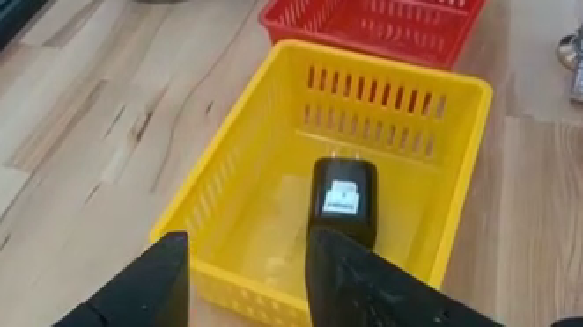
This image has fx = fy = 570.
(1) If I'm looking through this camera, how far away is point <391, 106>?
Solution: 0.319 m
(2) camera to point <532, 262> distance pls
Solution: 0.296 m
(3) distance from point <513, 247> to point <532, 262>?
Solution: 0.011 m
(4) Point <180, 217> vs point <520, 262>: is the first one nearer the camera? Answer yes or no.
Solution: Yes
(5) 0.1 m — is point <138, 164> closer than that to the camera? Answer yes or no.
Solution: No
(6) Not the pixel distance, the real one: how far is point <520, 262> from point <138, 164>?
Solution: 0.211 m
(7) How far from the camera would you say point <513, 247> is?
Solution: 0.302 m
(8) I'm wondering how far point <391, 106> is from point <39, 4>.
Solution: 0.311 m
